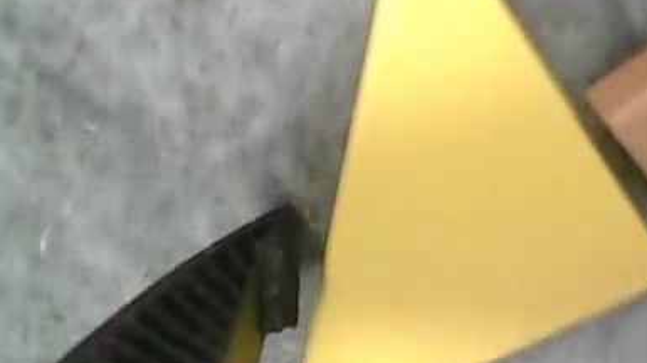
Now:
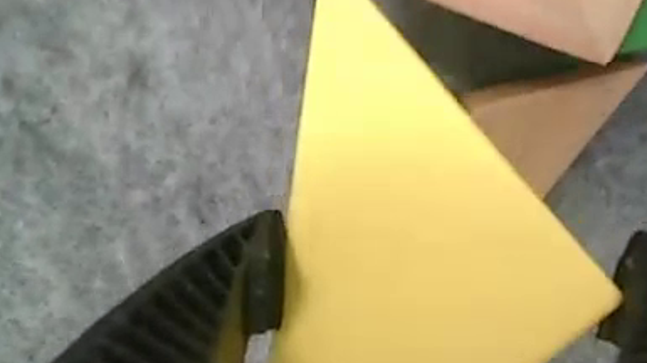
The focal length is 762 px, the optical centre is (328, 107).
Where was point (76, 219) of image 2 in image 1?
[139, 192]
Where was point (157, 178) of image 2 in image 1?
[240, 125]
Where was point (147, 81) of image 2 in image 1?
out of view
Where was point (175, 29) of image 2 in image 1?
out of view
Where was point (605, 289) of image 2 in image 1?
on the gripper
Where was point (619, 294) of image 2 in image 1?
on the gripper
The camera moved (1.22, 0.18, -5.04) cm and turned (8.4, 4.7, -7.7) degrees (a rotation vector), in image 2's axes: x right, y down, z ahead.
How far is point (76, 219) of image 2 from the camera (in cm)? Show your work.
Match in image 1: (139, 192)
Lens distortion: small
Corrected for the turn = (139, 192) rotated by (-8.4, -4.7, 7.7) degrees = (47, 279)
Shift in y = 279 - 219 = 60 px
Pixels from centre = 279 - 107 = 172 px
Depth = (focal length * move down - pixels from centre * move ahead) / shift = (762 * 0.18 - 172 * (-5.04)) / 60 = (137.16 - (-866.88)) / 60 = 1004.04 / 60 = 16.7 cm
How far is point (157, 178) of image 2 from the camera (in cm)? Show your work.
Match in image 1: (240, 125)
Lens distortion: small
Corrected for the turn = (240, 125) rotated by (-8.4, -4.7, 7.7) degrees = (165, 222)
Shift in y = 222 - 178 = 44 px
Pixels from centre = 222 - 107 = 115 px
Depth = (focal length * move down - pixels from centre * move ahead) / shift = (762 * 0.18 - 115 * (-5.04)) / 44 = (137.16 - (-579.6)) / 44 = 716.76 / 44 = 16.3 cm
